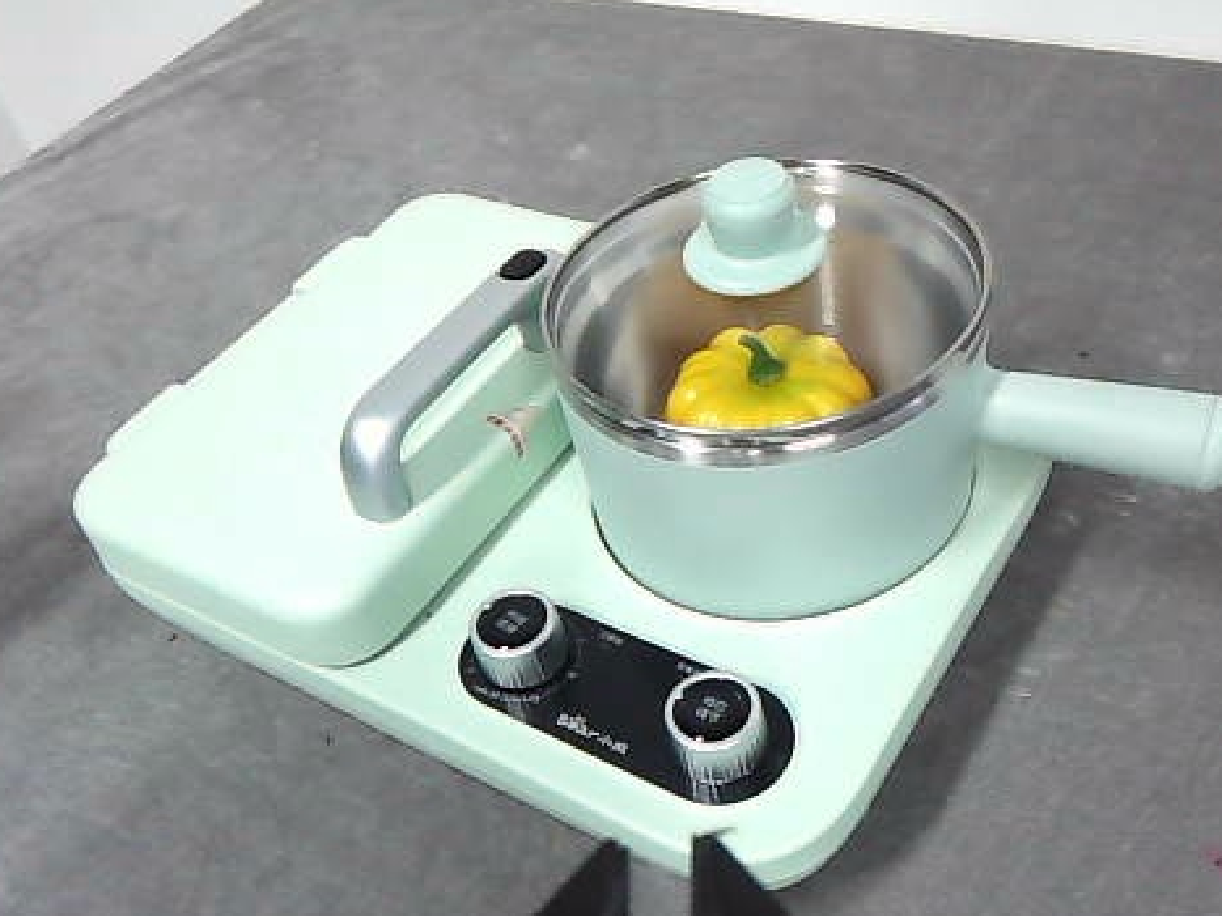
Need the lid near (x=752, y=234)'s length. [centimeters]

15.3

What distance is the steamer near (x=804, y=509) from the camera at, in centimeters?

39.2

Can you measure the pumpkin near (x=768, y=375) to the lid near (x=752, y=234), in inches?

2.5

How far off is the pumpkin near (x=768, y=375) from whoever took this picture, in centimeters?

44.2

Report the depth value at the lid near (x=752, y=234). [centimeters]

39.0

